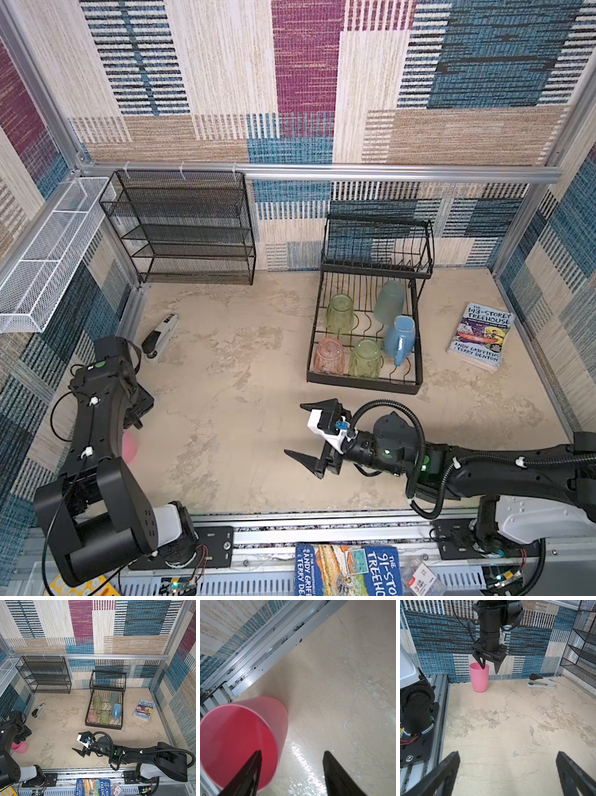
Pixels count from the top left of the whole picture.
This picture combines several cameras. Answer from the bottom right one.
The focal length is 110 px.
Determine whether the pink cup @ (479, 678) is within 90 cm of the end-effector fingertips. Return a boolean.
true
